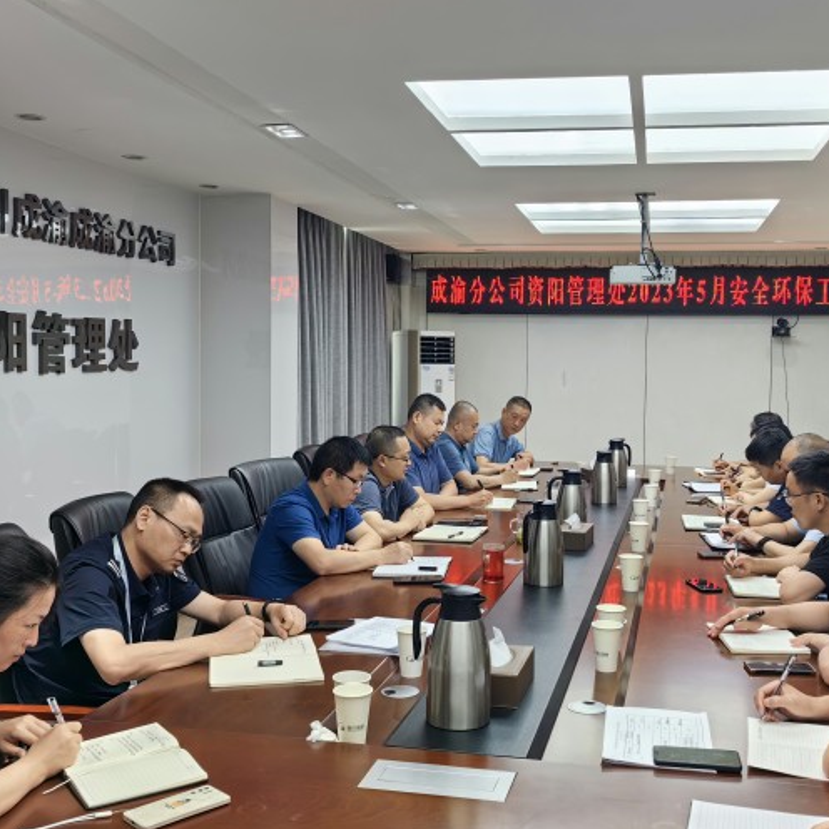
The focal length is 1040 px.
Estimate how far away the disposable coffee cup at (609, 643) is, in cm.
260.6
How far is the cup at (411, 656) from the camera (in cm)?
251.2
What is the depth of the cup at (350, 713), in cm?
207.3
